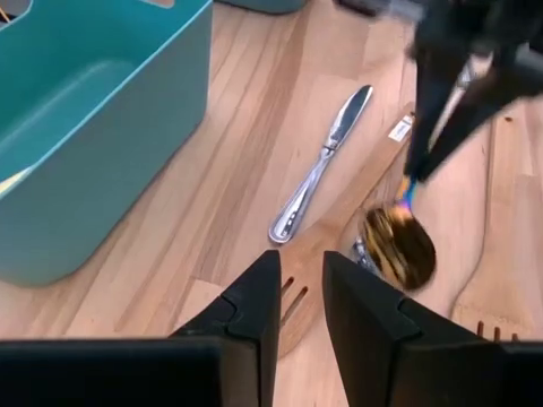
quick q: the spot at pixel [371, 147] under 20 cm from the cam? No
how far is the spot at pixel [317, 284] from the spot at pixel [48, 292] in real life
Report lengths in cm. 19.5 cm
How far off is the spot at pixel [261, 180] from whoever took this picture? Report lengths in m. 0.325 m
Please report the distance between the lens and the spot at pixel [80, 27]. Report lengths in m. 0.358 m
